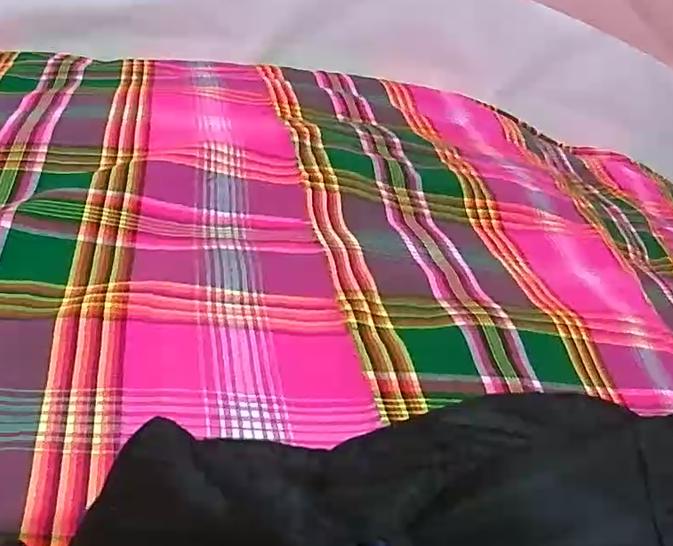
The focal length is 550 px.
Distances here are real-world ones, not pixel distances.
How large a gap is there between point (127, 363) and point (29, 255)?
86 millimetres

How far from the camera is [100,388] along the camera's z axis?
0.188 metres

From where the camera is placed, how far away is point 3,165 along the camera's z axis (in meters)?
0.292

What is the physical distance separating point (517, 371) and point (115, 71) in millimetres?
432

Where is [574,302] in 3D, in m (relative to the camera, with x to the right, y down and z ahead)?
(0.164, 0.011, 0.350)

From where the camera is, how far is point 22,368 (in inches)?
7.20

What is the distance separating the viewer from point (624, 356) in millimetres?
319

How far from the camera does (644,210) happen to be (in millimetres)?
596

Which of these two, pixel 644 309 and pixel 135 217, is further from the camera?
pixel 644 309

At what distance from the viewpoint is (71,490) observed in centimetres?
15.0

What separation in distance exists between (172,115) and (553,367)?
1.024 feet

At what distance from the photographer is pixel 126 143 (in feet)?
1.123

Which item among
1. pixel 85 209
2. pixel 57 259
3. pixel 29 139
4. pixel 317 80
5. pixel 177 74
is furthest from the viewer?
pixel 317 80

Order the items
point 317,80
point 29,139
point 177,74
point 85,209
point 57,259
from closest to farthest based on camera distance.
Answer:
point 57,259 < point 85,209 < point 29,139 < point 177,74 < point 317,80

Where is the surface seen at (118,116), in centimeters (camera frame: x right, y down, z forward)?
(-15.3, -12.3, 37.6)

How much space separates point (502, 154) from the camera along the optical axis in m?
0.539

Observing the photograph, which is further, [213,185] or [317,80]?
[317,80]

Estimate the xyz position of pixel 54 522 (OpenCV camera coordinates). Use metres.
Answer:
(-0.085, 0.075, 0.138)

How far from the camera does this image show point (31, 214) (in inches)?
10.20

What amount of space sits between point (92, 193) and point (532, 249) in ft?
0.987

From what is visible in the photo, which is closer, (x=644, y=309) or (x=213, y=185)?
(x=213, y=185)

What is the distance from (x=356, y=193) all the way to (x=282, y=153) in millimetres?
61

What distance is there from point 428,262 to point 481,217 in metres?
0.097
